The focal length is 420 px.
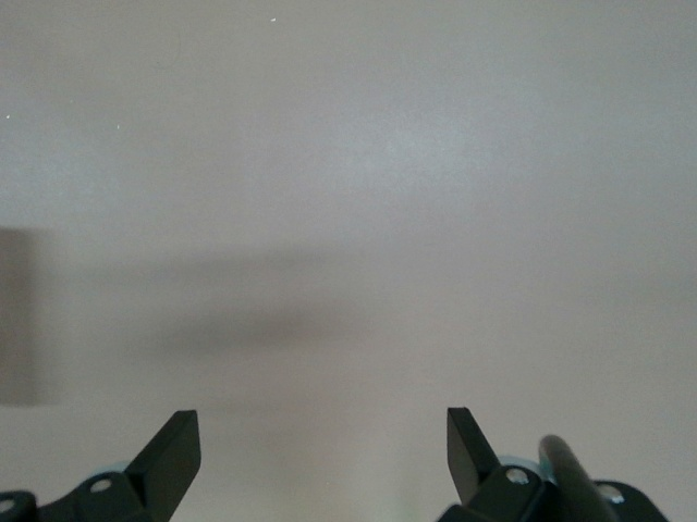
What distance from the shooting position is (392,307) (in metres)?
0.589

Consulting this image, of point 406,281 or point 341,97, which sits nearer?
point 341,97

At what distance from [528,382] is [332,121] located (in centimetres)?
46.1

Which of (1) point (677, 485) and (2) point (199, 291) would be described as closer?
(2) point (199, 291)

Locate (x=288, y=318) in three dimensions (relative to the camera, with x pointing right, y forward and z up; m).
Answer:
(-0.088, 0.587, -0.077)

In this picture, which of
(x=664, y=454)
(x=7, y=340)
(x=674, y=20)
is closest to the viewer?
(x=674, y=20)

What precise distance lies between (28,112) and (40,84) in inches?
1.56

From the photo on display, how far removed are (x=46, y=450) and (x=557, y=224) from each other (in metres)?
0.798

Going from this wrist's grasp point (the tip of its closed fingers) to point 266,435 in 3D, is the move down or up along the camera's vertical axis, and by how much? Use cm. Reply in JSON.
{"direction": "down", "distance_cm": 19.3}

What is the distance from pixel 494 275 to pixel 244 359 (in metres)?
0.370

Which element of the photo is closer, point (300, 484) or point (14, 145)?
point (14, 145)

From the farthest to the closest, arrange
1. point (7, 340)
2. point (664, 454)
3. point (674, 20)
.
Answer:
1. point (664, 454)
2. point (7, 340)
3. point (674, 20)

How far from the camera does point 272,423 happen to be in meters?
0.611

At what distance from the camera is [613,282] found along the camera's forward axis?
0.591 m

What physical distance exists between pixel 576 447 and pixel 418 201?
44.3cm

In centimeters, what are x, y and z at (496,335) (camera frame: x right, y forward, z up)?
(20.6, 59.9, -10.4)

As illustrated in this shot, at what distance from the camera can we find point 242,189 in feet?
1.833

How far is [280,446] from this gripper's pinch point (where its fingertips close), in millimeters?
509

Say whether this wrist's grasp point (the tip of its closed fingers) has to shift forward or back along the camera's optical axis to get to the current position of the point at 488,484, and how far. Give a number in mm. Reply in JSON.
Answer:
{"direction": "back", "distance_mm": 63}

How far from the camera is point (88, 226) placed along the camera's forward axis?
56.2cm

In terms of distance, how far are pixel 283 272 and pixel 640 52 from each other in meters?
0.551

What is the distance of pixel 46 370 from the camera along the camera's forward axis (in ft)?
1.937

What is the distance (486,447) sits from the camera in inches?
4.72

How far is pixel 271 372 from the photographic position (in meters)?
0.599

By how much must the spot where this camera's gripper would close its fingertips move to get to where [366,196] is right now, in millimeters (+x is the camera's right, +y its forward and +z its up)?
(31, 401, 149)

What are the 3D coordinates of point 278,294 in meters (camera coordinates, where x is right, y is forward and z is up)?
(-0.101, 0.581, -0.043)

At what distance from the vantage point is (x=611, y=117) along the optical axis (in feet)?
1.824
